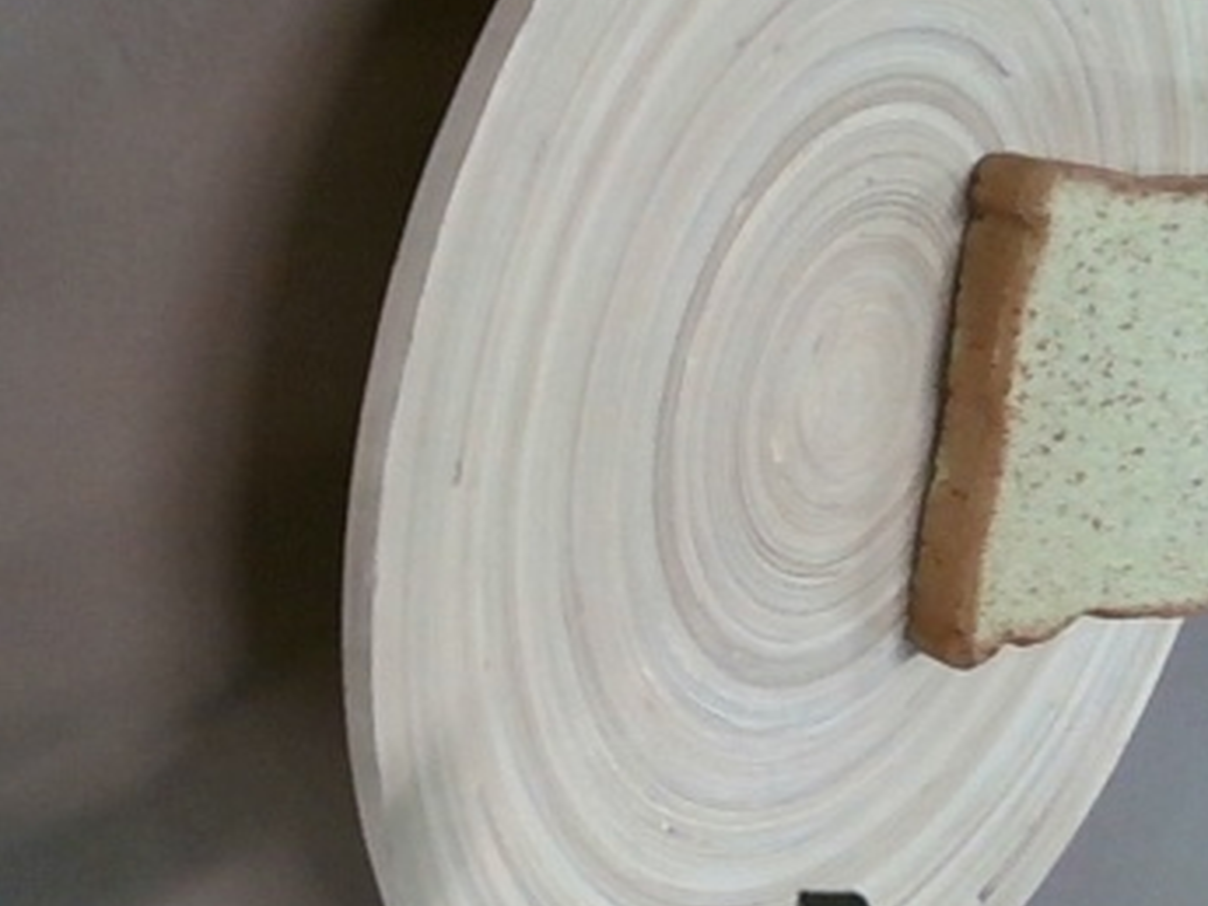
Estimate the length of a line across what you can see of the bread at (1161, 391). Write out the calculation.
True size ≈ 10.6 cm
Opposite edges: (1127, 614), (1194, 181)
Size in pixels = √((1194 - 1127)² + (614 - 181)²) = 438 px
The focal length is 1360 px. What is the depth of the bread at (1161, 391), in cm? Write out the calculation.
Distance = focal length · true size / size in pixels = 1360 · 10.6 / 438 = 32.9 cm
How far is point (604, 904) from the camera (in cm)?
24.6
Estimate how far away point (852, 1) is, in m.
0.24
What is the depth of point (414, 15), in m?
0.20
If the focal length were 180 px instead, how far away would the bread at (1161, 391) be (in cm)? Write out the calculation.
Distance = focal length · true size / size in pixels = 180 · 10.6 / 438 = 4.4 cm
